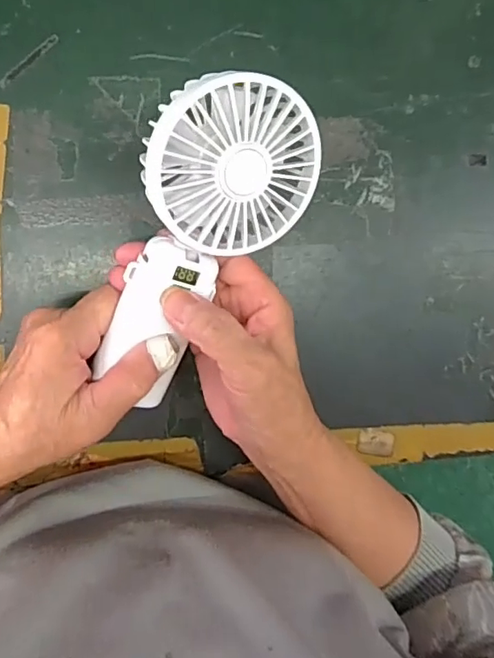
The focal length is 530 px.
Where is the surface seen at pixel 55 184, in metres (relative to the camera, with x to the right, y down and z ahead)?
(-0.133, -0.100, 0.344)

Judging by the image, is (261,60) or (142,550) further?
(261,60)

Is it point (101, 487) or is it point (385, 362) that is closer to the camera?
point (101, 487)

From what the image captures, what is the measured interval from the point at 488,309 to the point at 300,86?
0.707 ft

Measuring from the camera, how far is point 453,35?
1.244 ft

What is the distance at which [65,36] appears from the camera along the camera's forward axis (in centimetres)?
32.9

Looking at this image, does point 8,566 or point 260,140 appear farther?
point 8,566

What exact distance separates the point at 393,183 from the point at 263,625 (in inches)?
11.38

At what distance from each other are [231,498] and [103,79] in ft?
0.968

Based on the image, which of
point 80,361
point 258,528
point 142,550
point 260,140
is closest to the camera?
point 260,140

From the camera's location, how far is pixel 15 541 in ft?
0.948

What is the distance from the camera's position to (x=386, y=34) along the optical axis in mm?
370

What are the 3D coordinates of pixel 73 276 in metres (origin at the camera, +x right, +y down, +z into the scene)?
(-0.122, -0.037, 0.356)

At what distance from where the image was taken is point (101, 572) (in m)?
0.281

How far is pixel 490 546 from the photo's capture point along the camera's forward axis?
1293mm

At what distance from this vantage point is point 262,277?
0.292 meters

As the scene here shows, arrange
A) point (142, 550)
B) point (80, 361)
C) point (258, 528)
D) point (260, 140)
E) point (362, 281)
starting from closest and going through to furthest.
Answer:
point (260, 140)
point (80, 361)
point (142, 550)
point (258, 528)
point (362, 281)

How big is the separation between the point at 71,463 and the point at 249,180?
241mm

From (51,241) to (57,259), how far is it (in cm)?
1.3

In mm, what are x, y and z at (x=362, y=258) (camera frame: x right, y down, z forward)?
(83, -53, 394)

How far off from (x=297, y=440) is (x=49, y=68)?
0.289m

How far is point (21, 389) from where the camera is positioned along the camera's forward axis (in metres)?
0.267

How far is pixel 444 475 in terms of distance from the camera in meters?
1.248
